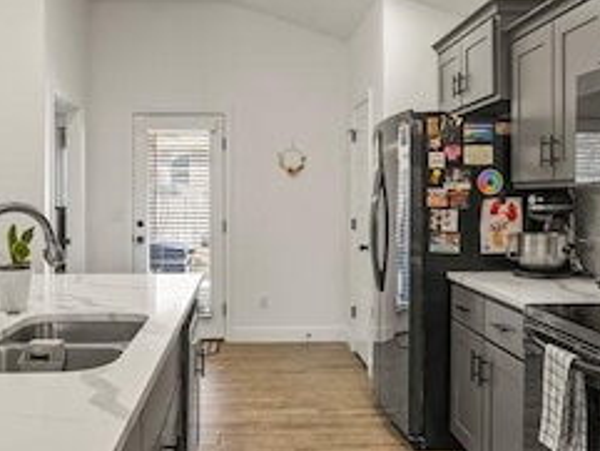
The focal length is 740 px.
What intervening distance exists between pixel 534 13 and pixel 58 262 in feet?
8.34

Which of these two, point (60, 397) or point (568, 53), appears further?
point (568, 53)

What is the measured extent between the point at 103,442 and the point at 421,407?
292 centimetres

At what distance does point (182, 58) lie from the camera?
20.4 ft

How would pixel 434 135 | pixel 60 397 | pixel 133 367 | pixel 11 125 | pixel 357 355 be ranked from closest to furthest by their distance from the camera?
pixel 60 397, pixel 133 367, pixel 434 135, pixel 11 125, pixel 357 355

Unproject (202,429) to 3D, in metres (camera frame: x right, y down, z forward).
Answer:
(-0.55, 1.13, 4.10)

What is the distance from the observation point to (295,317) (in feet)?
20.9

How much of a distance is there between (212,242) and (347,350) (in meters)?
1.44

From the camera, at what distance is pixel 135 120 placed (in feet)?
20.4

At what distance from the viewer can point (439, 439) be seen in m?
3.80

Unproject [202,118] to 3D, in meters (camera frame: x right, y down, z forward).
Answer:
(-0.84, -0.92, 6.26)

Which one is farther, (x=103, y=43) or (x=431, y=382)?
(x=103, y=43)

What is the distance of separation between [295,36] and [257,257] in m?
1.94

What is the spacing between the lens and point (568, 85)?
3.14 metres

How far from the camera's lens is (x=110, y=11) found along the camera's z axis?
6.18 metres

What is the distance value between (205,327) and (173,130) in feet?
5.59

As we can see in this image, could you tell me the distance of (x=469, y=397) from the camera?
3.49m

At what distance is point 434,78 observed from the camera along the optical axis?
198 inches

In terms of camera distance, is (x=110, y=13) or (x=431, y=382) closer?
(x=431, y=382)

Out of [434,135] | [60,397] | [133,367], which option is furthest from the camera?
[434,135]

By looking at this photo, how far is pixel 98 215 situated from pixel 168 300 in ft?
12.8

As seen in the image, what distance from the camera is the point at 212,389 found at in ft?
16.0

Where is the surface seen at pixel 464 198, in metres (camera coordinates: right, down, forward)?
(0.82, -0.14, 3.75)
